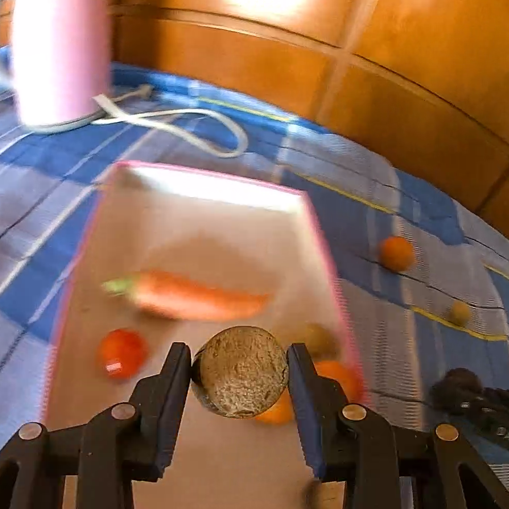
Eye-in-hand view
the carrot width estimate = 27 mm
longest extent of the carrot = 105 mm
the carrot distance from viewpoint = 196 mm
